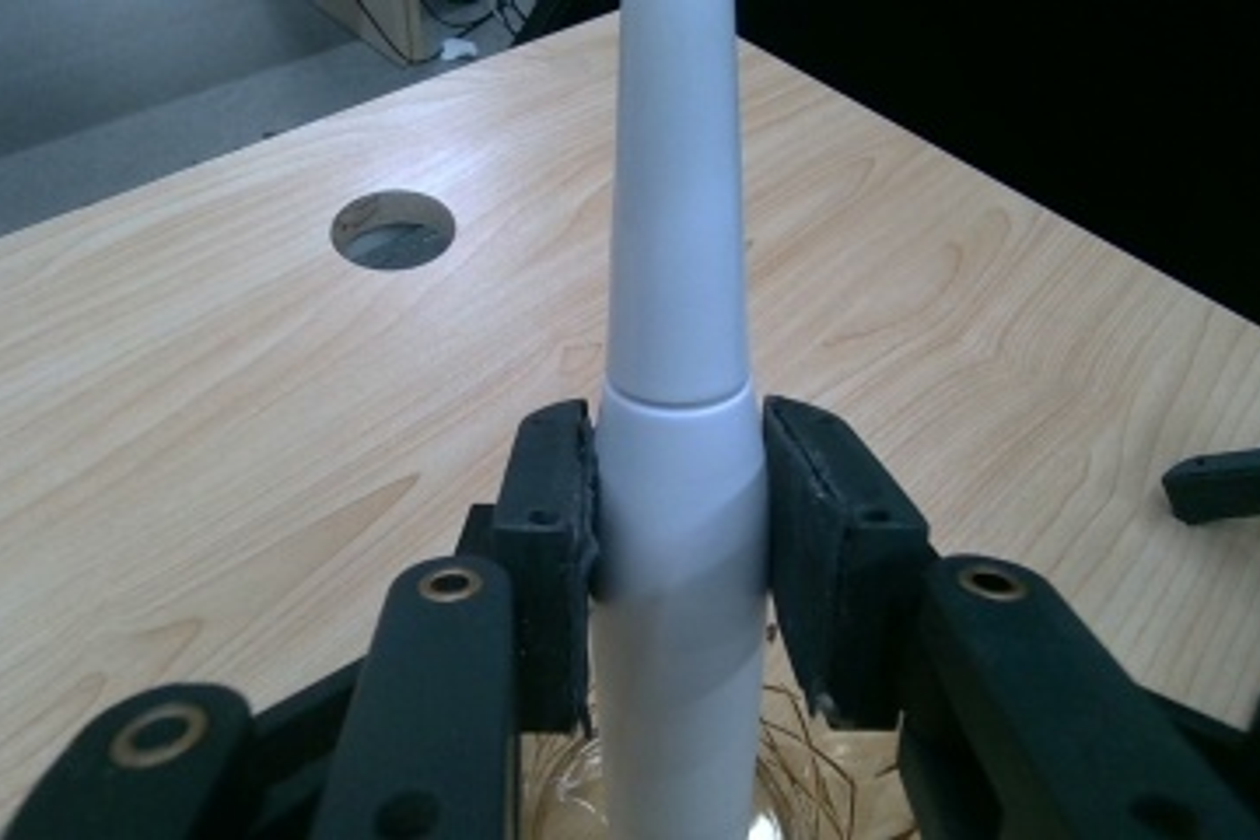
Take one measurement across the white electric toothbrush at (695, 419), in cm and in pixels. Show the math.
Physical span: about 1.9 cm
Opposite edges: (600, 418), (757, 421)
Span in pixels = sqrt((757 - 600)^2 + (421 - 418)^2) = 157 px
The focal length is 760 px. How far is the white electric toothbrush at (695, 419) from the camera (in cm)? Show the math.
Depth = focal length * physical span / span in pixels = 760 * 1.9 / 157 = 9.2 cm
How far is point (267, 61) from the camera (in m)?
1.453
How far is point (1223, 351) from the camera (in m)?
0.310
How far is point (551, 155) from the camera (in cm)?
34.6
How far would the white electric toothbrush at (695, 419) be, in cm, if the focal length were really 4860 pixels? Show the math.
Depth = focal length * physical span / span in pixels = 4860 * 1.9 / 157 = 58.8 cm
